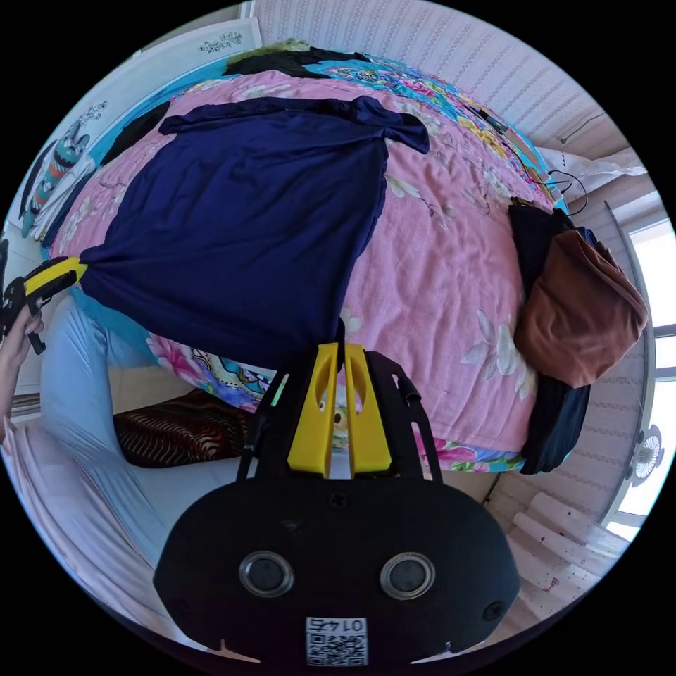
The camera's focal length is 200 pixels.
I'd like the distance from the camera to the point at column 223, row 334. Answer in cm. The depth is 19.0 centimeters.
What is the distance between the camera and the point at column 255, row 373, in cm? I'd say 21.1 centimeters.
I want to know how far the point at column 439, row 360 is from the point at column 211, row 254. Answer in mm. I'd say 309 millimeters.
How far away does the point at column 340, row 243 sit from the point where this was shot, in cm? Roughly 19.8 centimeters.
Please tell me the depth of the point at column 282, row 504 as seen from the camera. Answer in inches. Its depth is about 1.6 inches.
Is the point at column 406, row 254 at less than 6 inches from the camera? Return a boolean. false
